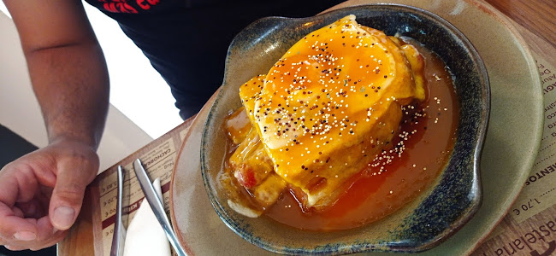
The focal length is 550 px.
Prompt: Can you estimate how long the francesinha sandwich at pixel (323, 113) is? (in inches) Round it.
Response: Approx. 6 in

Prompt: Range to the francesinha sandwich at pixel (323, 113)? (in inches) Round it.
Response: Approx. 13 in

